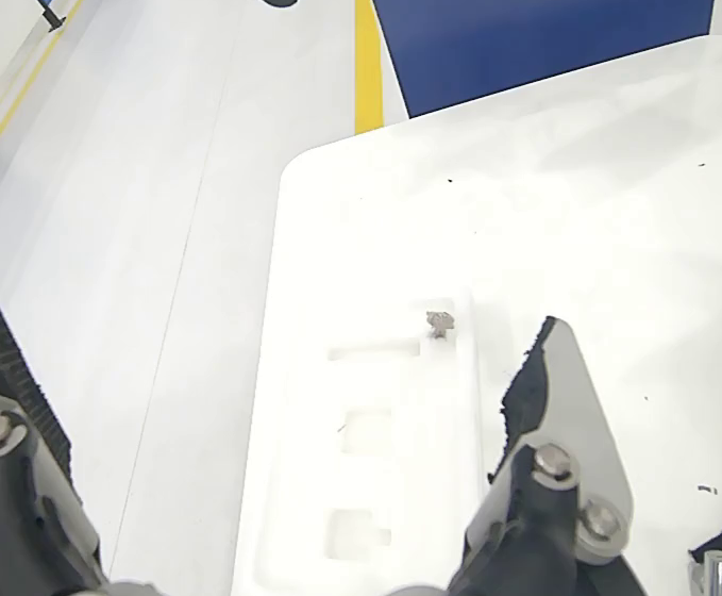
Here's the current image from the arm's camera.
Operator: How much distance separates the camera from the surface at (350, 467)? Roughly is fine. Spell it out.
Robot: Forty-six centimetres
Operator: Find the depth of the surface at (705, 411). Roughly is fine. Spell it out.
Robot: Forty-four centimetres
Operator: Estimate how far the surface at (350, 467) lies from the surface at (700, 172) in the physical scene. Roughly is fine. Spell it out.
Robot: Forty-six centimetres
Operator: what is distance of the surface at (501, 44) to the camera
Roughly is fine. Spell it out.
Robot: Seventy-three centimetres
Operator: Tell me the distance from the camera to the surface at (690, 159). Roughly is fine. Spell it out.
Robot: Fifty-seven centimetres
Operator: How far does the surface at (578, 235) lie from the point of view of this shot? Roughly is fine. Spell it out.
Robot: Fifty-six centimetres
Operator: Depth of the surface at (116, 360) from the viewer? Roughly is fine. Spell it out.
Robot: One hundred fifty-one centimetres
